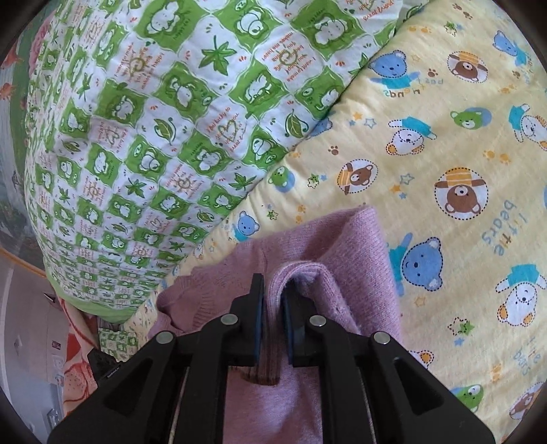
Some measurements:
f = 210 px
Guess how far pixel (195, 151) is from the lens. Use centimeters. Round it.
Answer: 17 cm
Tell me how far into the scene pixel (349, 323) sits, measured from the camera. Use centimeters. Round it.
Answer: 9 cm
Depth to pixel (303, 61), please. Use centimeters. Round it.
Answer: 12 cm
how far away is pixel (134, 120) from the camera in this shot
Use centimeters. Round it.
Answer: 13 cm
